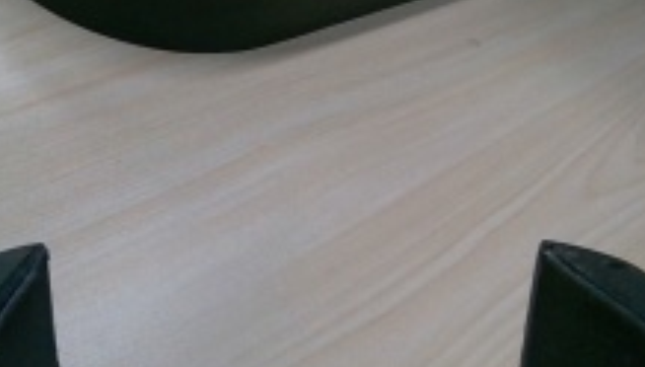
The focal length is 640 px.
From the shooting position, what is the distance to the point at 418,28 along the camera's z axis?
285mm

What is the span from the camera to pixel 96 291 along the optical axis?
6.20 inches

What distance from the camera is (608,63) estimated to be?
325mm

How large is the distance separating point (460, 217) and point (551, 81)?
0.104m

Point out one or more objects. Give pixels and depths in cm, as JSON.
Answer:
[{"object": "tray", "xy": [252, 10], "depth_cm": 22.1}]

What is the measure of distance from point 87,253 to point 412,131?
0.129 metres

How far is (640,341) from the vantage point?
3.02 inches

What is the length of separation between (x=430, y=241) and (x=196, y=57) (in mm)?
101

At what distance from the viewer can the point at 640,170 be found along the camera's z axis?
281mm

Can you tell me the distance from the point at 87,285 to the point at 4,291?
3.22 inches

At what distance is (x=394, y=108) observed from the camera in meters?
0.247

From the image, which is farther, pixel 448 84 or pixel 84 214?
pixel 448 84

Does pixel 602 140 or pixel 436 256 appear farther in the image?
pixel 602 140

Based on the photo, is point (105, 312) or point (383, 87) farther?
point (383, 87)

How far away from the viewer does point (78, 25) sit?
0.212m

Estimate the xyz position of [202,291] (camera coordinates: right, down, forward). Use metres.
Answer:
(-0.032, 0.029, 0.170)

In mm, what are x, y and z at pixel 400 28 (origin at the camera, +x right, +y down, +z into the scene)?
(31, -64, 281)

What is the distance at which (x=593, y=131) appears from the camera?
0.286 metres
